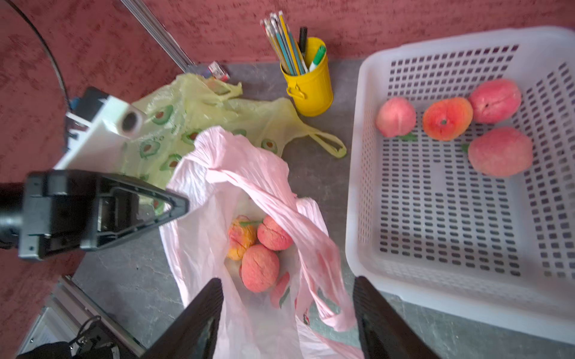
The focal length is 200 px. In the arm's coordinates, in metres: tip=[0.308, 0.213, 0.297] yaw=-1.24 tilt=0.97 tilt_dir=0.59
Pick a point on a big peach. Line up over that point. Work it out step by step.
Big peach: pixel (448, 116)
Going straight down, the gripper lands at: (344, 285)
Offset right in the image ≈ 0.188 m
Offset up in the image ≈ 0.222 m
Image right, in the arm's axes = (cos(yaw), sin(yaw)) = (cos(-1.24), sin(-1.24)) = (0.325, -0.946)
Image up, in the arm's axes = (-sin(yaw), cos(yaw)) = (0.946, 0.325)
Move = offset right * image right + offset up * image up = 0.188 * (0.325, -0.946) + 0.222 * (0.946, 0.325) = (0.271, -0.106) m
Goal = tip + move = (0.308, 0.213) + (0.271, -0.106) = (0.579, 0.107) m
Length of the move = sqrt(0.271^2 + (-0.106)^2) = 0.291 m
Lined up to begin with (within 0.02 m)? 0.291 >= 0.02, so no
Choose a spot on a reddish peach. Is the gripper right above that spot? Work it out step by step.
Reddish peach: pixel (500, 152)
Going straight down, the gripper lands at: (344, 285)
Offset right in the image ≈ 0.231 m
Offset up in the image ≈ 0.154 m
Image right, in the arm's axes = (cos(yaw), sin(yaw)) = (cos(-1.24), sin(-1.24)) = (0.325, -0.946)
Image up, in the arm's axes = (-sin(yaw), cos(yaw)) = (0.946, 0.325)
Move = offset right * image right + offset up * image up = 0.231 * (0.325, -0.946) + 0.154 * (0.946, 0.325) = (0.221, -0.168) m
Goal = tip + move = (0.308, 0.213) + (0.221, -0.168) = (0.529, 0.045) m
Length of the move = sqrt(0.221^2 + (-0.168)^2) = 0.278 m
Lined up (within 0.02 m)? 0.278 >= 0.02, so no
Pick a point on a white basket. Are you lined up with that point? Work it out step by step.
White basket: pixel (460, 240)
Going straight down, the gripper lands at: (344, 285)
Offset right in the image ≈ 0.174 m
Offset up in the image ≈ 0.059 m
Image right, in the arm's axes = (cos(yaw), sin(yaw)) = (cos(-1.24), sin(-1.24)) = (0.325, -0.946)
Image up, in the arm's axes = (-sin(yaw), cos(yaw)) = (0.946, 0.325)
Move = offset right * image right + offset up * image up = 0.174 * (0.325, -0.946) + 0.059 * (0.946, 0.325) = (0.112, -0.145) m
Goal = tip + move = (0.308, 0.213) + (0.112, -0.145) = (0.420, 0.068) m
Length of the move = sqrt(0.112^2 + (-0.145)^2) = 0.183 m
Lined up (within 0.02 m)? 0.183 >= 0.02, so no
